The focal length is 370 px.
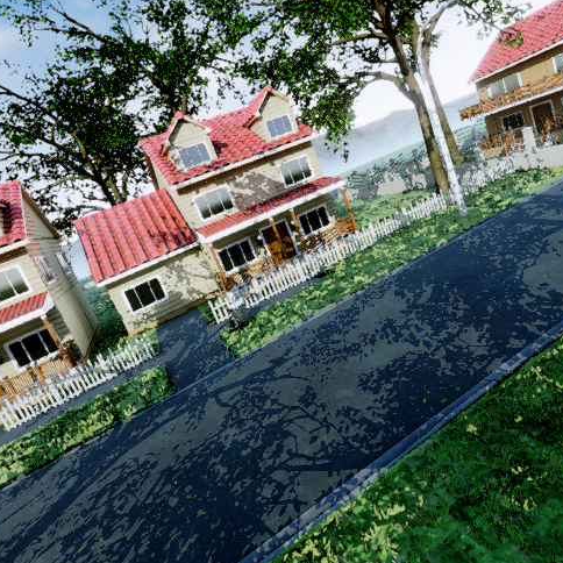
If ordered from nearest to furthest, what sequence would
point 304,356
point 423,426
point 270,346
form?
point 423,426
point 304,356
point 270,346

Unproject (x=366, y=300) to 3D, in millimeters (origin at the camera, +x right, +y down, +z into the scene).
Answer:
(2957, 628, 12941)

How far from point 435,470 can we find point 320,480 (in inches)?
75.0

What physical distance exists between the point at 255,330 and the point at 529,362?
348 inches

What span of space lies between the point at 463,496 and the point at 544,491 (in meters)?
0.97

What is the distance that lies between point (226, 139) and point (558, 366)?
60.2ft

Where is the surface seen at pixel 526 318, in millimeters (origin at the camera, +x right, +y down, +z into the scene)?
(5578, 810, 8559)

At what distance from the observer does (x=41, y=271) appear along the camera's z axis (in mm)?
17076

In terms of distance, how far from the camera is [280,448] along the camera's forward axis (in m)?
7.70

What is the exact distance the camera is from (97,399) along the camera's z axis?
44.6ft

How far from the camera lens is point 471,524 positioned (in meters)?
4.93

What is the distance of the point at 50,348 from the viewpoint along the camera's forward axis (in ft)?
56.5

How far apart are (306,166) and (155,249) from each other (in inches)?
372

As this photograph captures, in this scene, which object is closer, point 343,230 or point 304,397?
point 304,397

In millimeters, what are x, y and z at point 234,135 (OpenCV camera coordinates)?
(-2664, -8305, 20534)

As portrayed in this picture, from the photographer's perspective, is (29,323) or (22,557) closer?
(22,557)

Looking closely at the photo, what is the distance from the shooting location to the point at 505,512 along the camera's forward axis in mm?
4890

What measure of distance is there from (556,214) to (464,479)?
1233 centimetres

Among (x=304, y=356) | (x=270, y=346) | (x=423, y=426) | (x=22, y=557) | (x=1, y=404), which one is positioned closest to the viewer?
(x=423, y=426)

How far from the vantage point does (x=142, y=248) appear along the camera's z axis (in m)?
19.0

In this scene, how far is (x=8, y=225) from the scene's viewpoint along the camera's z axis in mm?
16530

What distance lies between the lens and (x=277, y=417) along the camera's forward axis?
343 inches
